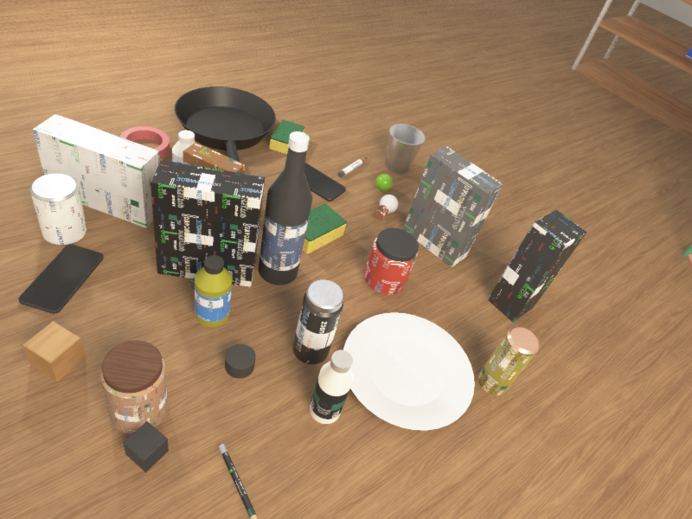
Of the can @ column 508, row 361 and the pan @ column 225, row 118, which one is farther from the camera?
The pan.

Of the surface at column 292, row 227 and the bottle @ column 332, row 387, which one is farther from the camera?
The surface at column 292, row 227.

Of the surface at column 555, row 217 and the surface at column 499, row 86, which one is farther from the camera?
The surface at column 499, row 86.

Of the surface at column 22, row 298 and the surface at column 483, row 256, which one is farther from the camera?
The surface at column 483, row 256.

